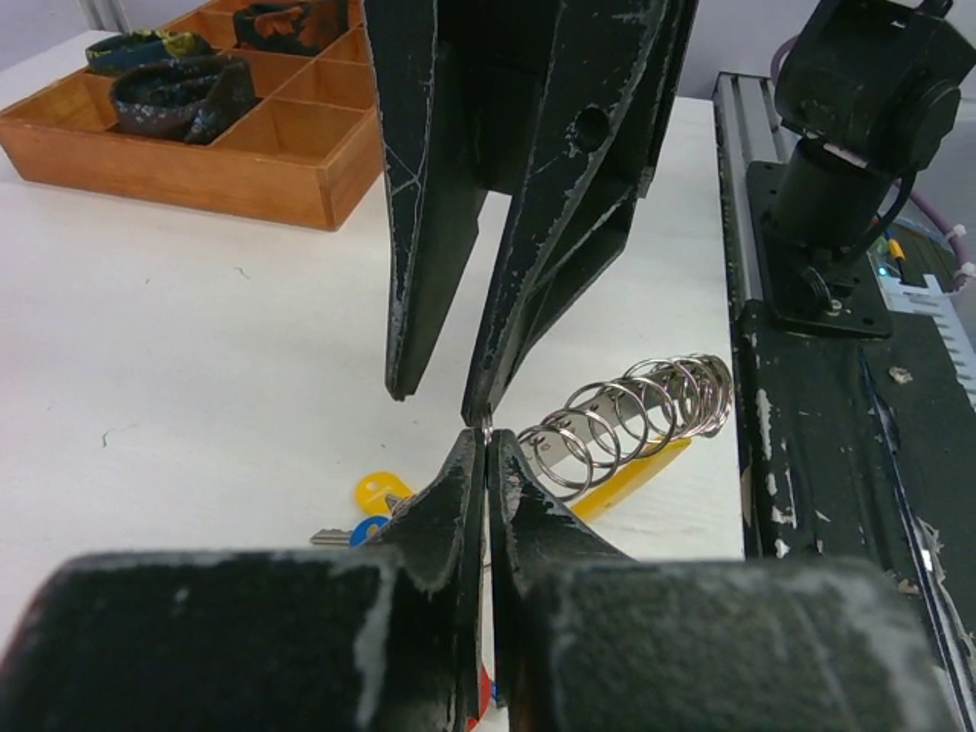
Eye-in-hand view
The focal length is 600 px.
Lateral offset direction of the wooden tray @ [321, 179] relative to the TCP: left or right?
Left, judging by the image.
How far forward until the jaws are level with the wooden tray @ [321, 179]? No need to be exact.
About 26 cm.
